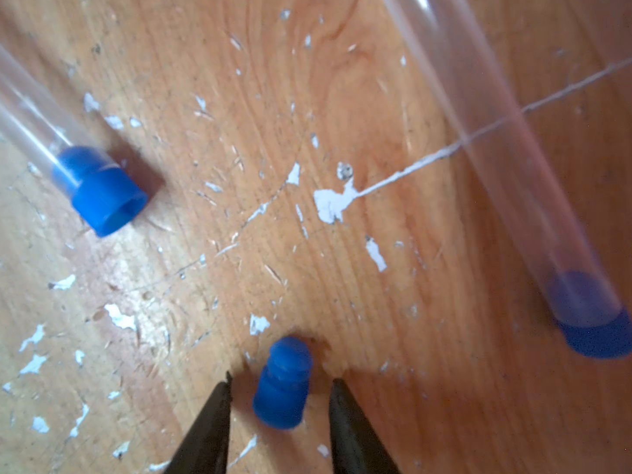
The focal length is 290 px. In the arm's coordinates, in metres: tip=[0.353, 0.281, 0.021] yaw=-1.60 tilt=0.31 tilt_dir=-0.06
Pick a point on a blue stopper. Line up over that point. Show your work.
Blue stopper: pixel (282, 389)
Going straight down, the gripper lands at: (283, 396)
Offset right in the image ~ 0.000 m
Offset up in the image ~ 0.008 m
Image right, in the arm's axes = (cos(yaw), sin(yaw)) = (cos(-1.60), sin(-1.60)) = (-0.029, -1.000)
Image up, in the arm's axes = (-sin(yaw), cos(yaw)) = (1.000, -0.029)
Move = offset right * image right + offset up * image up = 0.000 * (-0.029, -1.000) + 0.008 * (1.000, -0.029) = (0.008, 0.000) m
Target = tip + move = (0.353, 0.281) + (0.008, 0.000) = (0.361, 0.281) m
Distance to move = sqrt(0.008**2 + 0.000**2) = 0.008 m
Lined up already (within 0.02 m)? 0.008 < 0.02, so yes
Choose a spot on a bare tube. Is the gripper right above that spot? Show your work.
Bare tube: pixel (430, 11)
Going straight down, the gripper lands at: (283, 396)
Offset right in the image ~ 0.040 m
Offset up in the image ~ 0.108 m
Image right, in the arm's axes = (cos(yaw), sin(yaw)) = (cos(-1.60), sin(-1.60)) = (-0.029, -1.000)
Image up, in the arm's axes = (-sin(yaw), cos(yaw)) = (1.000, -0.029)
Move = offset right * image right + offset up * image up = 0.040 * (-0.029, -1.000) + 0.108 * (1.000, -0.029) = (0.107, -0.043) m
Target = tip + move = (0.353, 0.281) + (0.107, -0.043) = (0.460, 0.238) m
Distance to move = sqrt(0.107**2 + (-0.043)**2) = 0.115 m
Lined up (within 0.02 m)? 0.115 >= 0.02, so no
